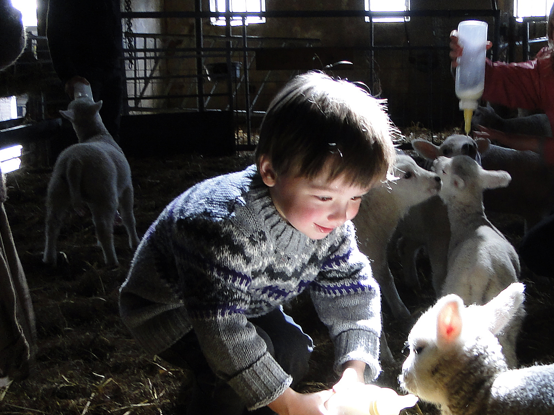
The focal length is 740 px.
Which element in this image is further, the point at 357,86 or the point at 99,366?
the point at 99,366

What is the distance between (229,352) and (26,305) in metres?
0.80

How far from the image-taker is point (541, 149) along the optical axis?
4.61 m

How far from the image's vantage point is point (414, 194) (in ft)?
11.2

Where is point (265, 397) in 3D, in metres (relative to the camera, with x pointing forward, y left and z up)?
(1.82, 0.03, -0.47)

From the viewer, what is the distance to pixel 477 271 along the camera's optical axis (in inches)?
110

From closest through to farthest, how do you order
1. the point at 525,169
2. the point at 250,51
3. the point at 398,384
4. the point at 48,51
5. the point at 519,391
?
the point at 519,391
the point at 398,384
the point at 525,169
the point at 48,51
the point at 250,51

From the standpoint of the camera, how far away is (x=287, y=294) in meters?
2.17

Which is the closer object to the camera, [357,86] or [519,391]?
[519,391]

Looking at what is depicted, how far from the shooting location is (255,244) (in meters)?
1.91

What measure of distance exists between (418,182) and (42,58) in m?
5.29

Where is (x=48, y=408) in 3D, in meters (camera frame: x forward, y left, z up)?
(2.80, 0.83, -0.74)

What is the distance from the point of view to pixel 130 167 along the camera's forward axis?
20.7 feet

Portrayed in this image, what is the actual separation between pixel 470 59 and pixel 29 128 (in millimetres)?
2454

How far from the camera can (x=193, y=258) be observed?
1.88 meters

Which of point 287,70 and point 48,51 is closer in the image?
point 48,51

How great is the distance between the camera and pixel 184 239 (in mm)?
1907

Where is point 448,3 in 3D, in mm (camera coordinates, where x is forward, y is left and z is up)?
(15564, -3614, 4269)

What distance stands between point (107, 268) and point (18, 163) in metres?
6.01

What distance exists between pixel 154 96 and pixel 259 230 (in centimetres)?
729

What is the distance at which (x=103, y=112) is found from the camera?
5.46 meters

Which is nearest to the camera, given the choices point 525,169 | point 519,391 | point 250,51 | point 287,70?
point 519,391

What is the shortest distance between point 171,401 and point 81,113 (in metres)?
2.50
